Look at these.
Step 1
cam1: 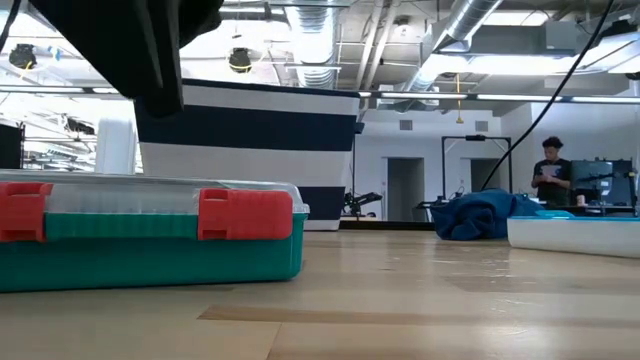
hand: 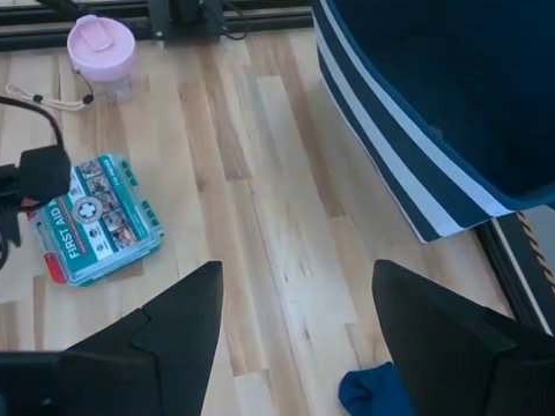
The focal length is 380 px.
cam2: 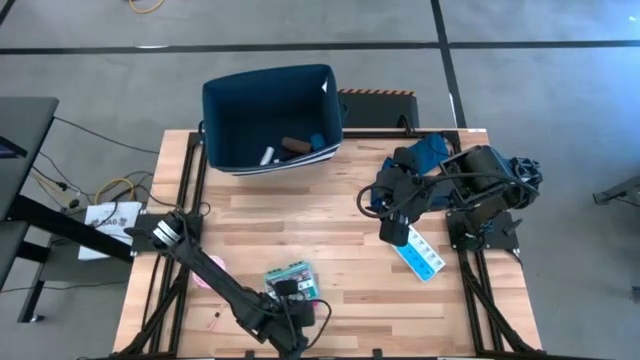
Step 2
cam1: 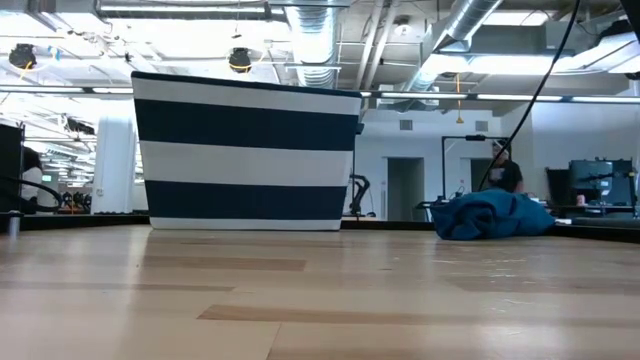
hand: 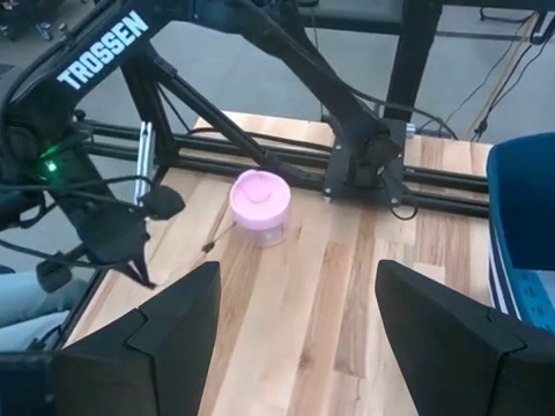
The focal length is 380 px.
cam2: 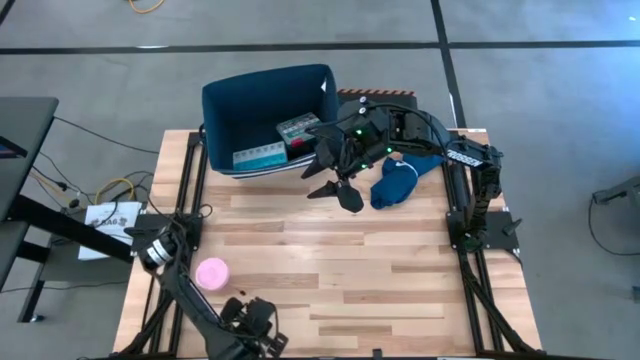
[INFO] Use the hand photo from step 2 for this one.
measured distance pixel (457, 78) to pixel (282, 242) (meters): 2.001
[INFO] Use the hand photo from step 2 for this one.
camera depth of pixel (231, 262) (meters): 0.587
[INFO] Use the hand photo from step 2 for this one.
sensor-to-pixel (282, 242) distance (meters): 0.607
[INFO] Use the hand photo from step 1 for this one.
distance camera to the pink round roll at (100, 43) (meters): 0.513
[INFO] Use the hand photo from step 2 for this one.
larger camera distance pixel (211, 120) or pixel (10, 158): pixel (211, 120)
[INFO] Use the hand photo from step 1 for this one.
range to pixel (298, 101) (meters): 0.642
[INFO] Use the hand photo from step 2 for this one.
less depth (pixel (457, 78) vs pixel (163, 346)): pixel (163, 346)
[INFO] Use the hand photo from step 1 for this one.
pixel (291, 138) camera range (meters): 0.610
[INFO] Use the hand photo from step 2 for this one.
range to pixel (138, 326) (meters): 0.065
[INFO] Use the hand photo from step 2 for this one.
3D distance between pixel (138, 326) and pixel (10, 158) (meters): 0.355
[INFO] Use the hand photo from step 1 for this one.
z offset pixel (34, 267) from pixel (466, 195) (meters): 0.102
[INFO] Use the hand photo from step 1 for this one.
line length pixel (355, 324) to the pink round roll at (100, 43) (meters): 0.526
